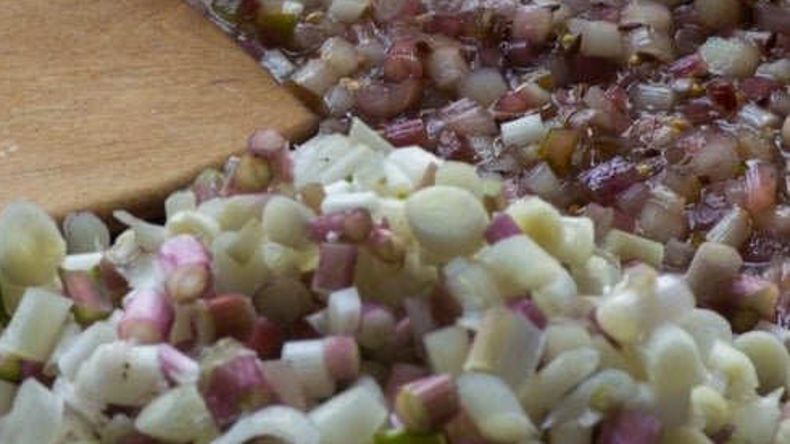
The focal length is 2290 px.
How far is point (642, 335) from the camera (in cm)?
27.7
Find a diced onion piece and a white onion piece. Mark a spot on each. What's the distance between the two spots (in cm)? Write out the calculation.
Diced onion piece: at (447, 220), depth ≈ 28.1 cm
White onion piece: at (176, 417), depth ≈ 27.4 cm
Difference in the image plane ≈ 4.0 cm
Depth difference = 28.1 - 27.4 = 0.7 cm
Total distance = √(difference in the image plane² + depth difference²) = √(4.0² + 0.7²) = 4.1 cm
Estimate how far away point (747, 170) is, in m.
0.353
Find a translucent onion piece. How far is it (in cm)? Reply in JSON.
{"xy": [28, 244], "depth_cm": 29.9}
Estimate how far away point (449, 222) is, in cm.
28.0
